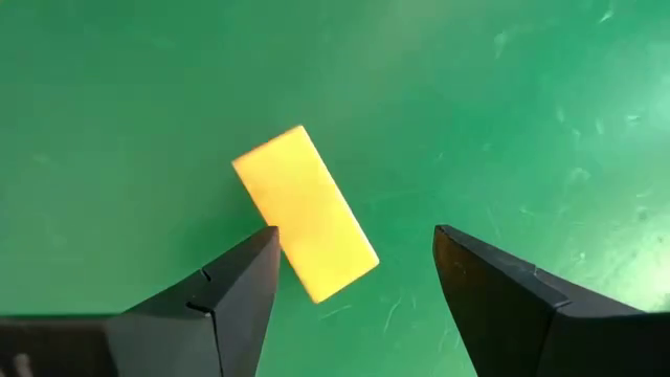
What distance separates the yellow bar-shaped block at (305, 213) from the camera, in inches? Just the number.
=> 4.7
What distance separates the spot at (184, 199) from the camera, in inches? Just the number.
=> 5.6
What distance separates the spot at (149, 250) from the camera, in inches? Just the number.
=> 5.5
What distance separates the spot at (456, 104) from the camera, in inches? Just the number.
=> 6.5
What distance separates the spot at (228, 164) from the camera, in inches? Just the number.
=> 5.7
